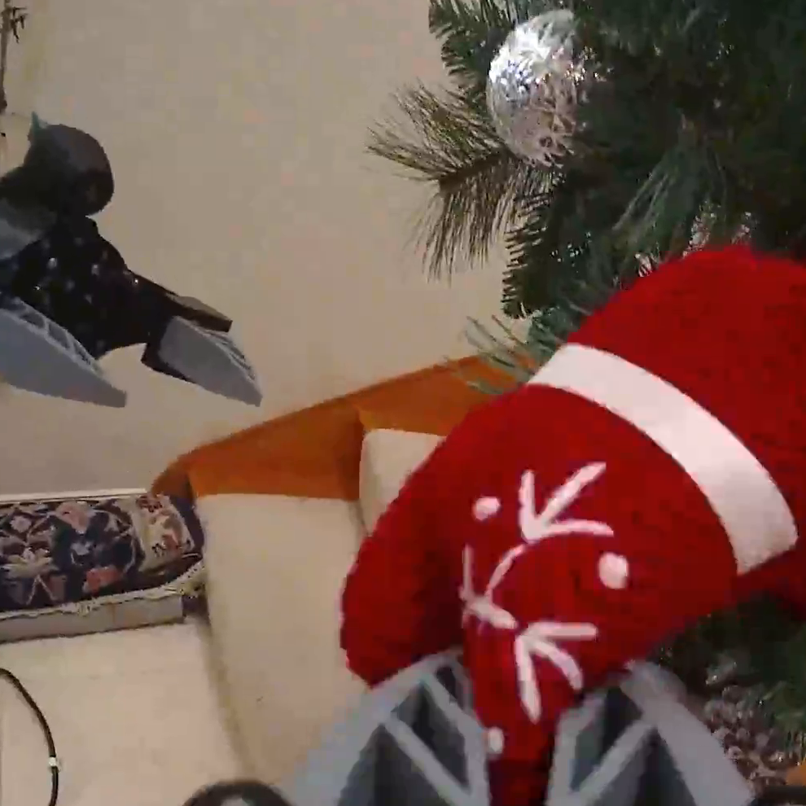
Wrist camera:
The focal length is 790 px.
| the white glittery ball at (539, 67) actual length | 6.9 centimeters |
